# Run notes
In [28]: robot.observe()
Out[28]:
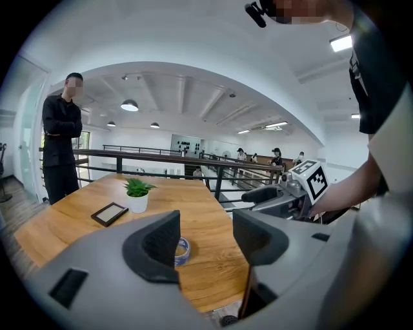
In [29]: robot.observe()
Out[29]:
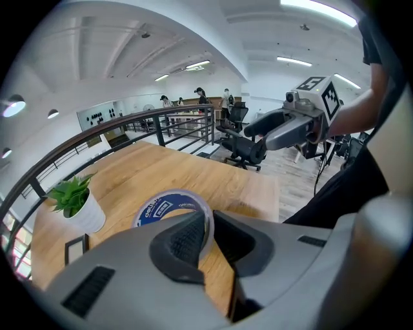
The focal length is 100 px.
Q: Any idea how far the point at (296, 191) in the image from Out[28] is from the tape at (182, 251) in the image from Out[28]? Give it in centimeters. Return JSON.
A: {"estimate_cm": 37.8}
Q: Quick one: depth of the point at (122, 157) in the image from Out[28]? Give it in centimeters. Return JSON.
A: {"estimate_cm": 90.0}
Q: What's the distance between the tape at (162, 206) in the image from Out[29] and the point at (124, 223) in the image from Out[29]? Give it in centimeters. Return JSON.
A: {"estimate_cm": 20.7}
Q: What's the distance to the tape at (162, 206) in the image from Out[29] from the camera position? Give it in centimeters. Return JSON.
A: {"estimate_cm": 12.0}
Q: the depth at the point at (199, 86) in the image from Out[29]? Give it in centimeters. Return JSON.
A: {"estimate_cm": 425.2}
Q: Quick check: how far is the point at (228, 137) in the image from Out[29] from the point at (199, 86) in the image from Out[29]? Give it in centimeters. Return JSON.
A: {"estimate_cm": 386.7}
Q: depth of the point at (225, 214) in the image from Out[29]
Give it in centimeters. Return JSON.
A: {"estimate_cm": 9.4}
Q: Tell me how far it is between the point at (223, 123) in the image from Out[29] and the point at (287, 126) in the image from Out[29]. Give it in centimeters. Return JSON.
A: {"estimate_cm": 228.7}
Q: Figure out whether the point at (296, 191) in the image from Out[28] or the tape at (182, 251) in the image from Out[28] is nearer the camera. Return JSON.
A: {"estimate": "point at (296, 191) in the image from Out[28]"}
